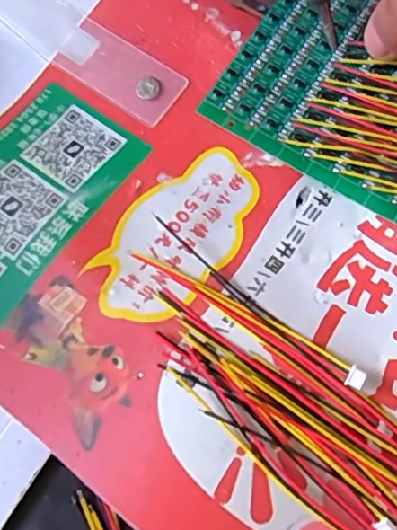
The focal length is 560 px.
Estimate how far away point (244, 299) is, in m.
0.156
